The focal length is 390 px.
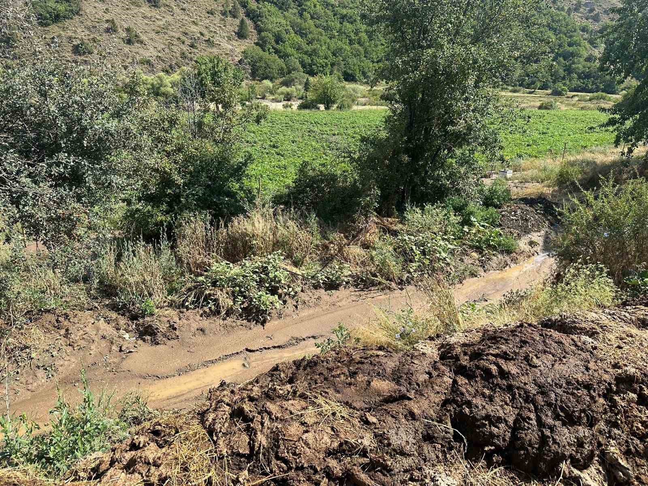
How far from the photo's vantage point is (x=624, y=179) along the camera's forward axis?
42.2 feet

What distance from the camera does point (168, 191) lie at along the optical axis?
27.3ft

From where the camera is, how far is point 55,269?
6.39 m

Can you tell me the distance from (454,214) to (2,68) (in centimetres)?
945

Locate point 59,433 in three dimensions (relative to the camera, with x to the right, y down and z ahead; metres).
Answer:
(-2.21, 1.59, 3.24)

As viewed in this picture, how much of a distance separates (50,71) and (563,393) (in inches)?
321

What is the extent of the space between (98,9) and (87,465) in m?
83.9

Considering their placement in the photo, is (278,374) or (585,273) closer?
(278,374)

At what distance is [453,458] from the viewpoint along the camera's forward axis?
2787mm

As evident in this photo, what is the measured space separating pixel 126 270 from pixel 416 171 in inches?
298

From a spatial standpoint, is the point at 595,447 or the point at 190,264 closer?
the point at 595,447

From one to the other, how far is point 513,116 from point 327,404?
33.0 feet

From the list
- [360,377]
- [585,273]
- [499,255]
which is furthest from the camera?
[499,255]

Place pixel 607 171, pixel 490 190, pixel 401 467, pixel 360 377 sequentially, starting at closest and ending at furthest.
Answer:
pixel 401 467
pixel 360 377
pixel 490 190
pixel 607 171

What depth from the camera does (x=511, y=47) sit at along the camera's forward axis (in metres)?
11.4

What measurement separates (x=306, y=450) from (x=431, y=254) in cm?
633

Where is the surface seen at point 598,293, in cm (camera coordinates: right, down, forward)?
(365, 67, 514)

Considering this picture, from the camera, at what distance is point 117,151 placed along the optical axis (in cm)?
704

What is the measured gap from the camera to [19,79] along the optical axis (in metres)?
5.85

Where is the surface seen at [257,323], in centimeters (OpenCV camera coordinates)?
(-114, 139, 663)

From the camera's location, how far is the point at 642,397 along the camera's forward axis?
3.14m

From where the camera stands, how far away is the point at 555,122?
37.6 meters

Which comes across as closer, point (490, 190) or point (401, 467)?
point (401, 467)
